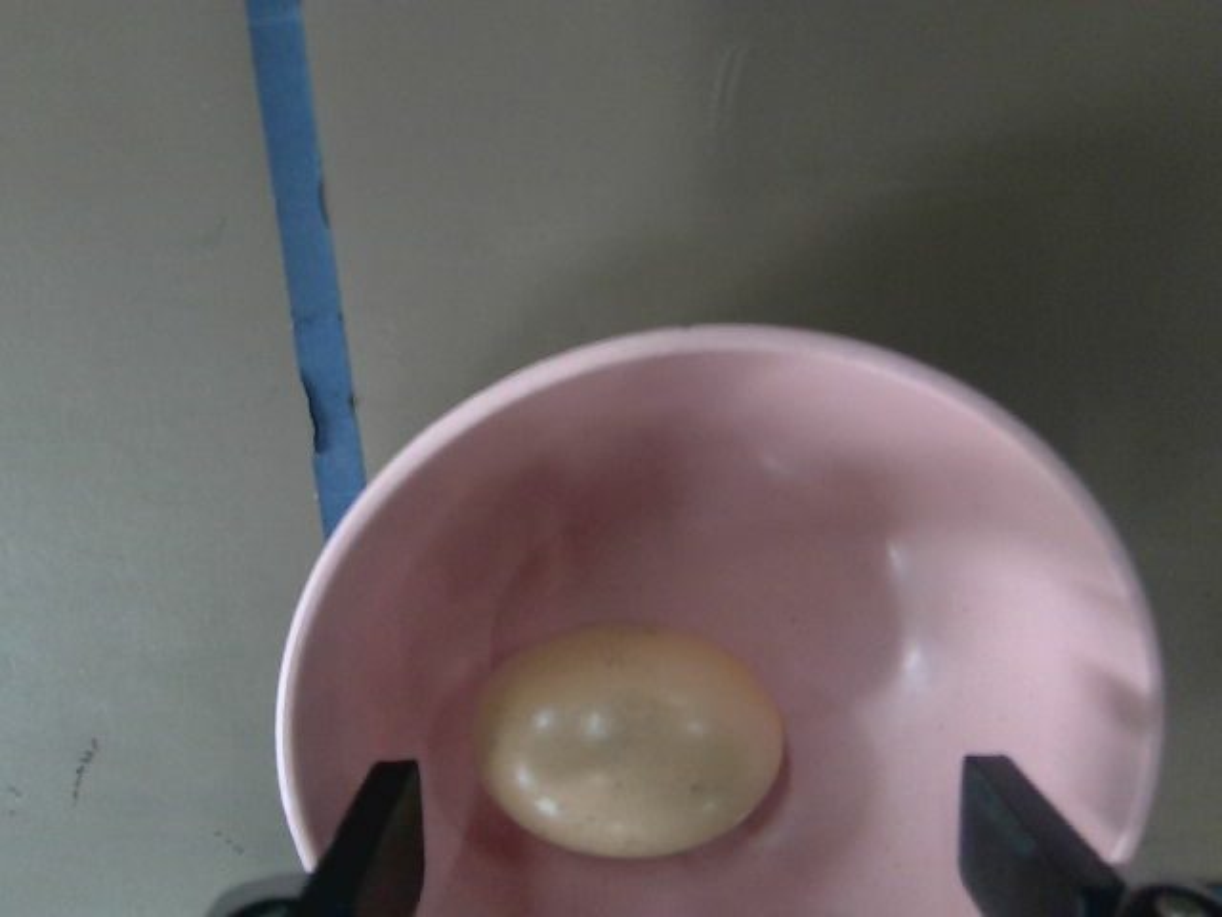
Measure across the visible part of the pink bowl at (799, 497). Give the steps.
Real span ≈ 12.5 cm
Opposite edges: (294, 621), (1150, 621)
Span in pixels = 1150 − 294 = 856 px
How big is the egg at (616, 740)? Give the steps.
Real span ≈ 5.9 cm
Opposite edges: (476, 740), (783, 740)
Span in pixels = 783 − 476 = 307 px
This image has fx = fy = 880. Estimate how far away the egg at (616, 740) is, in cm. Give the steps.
Distance from the camera = focal length × real span ÷ span in pixels = 880 × 5.9 ÷ 307 = 16.9 cm
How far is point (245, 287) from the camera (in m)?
0.173
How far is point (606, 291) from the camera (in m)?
0.171
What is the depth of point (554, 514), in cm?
17.3
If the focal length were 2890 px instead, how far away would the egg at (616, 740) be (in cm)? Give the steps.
Distance from the camera = focal length × real span ÷ span in pixels = 2890 × 5.9 ÷ 307 = 55.5 cm
